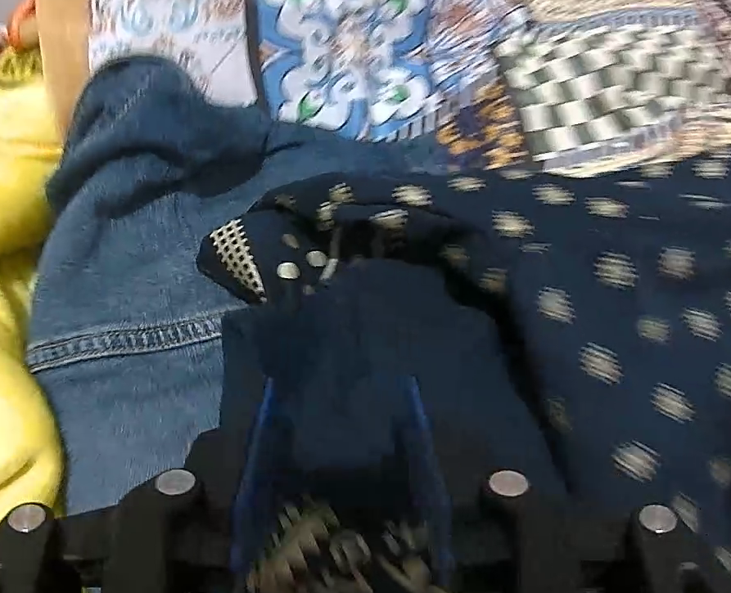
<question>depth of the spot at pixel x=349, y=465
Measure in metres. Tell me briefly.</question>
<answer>The spot at pixel x=349, y=465 sits 0.155 m from the camera.</answer>
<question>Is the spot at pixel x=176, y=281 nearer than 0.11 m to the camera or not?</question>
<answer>No.</answer>
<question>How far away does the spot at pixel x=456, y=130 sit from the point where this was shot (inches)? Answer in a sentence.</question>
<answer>The spot at pixel x=456, y=130 lies at roughly 11.3 in from the camera.</answer>
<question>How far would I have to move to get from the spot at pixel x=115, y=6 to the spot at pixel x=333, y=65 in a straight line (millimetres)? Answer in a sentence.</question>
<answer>The spot at pixel x=115, y=6 and the spot at pixel x=333, y=65 sit about 141 mm from each other.</answer>
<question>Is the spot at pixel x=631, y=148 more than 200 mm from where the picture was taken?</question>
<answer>Yes.</answer>
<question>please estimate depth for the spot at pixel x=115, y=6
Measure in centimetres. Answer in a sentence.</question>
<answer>The estimated depth of the spot at pixel x=115, y=6 from the camera is 22.8 cm.</answer>
